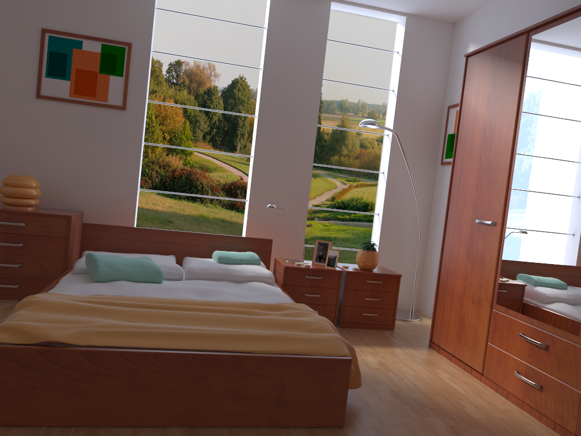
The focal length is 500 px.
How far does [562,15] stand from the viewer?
250cm

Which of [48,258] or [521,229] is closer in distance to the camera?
[521,229]

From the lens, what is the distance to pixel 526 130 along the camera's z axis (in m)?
2.69

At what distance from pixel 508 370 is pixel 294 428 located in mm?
1291

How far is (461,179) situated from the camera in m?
3.27

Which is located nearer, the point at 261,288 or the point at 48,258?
the point at 261,288

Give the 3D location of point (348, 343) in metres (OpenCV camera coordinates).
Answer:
(0.27, 0.57, 2.30)

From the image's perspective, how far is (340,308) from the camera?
12.2 feet

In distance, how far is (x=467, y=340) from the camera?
120 inches

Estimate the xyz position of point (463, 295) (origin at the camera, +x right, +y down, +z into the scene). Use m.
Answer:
(1.07, 0.48, 3.12)

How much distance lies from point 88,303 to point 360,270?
2.02 meters

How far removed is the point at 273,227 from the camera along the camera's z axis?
4247mm

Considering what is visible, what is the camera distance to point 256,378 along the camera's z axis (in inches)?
79.2

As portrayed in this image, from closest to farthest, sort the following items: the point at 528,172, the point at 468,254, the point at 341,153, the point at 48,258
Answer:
the point at 528,172, the point at 468,254, the point at 48,258, the point at 341,153

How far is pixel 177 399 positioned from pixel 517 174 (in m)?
2.06

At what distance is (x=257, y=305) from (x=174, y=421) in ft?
2.63

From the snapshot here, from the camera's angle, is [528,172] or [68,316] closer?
[68,316]

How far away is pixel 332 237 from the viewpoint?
6.34 m

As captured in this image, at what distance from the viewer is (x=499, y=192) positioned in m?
2.87

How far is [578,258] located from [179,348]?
179 cm

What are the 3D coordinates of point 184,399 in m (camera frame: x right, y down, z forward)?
(-0.41, 0.70, 1.96)

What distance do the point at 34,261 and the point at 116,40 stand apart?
5.76ft

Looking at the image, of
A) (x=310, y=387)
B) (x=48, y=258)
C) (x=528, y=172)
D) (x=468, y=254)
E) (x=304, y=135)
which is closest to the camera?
(x=310, y=387)
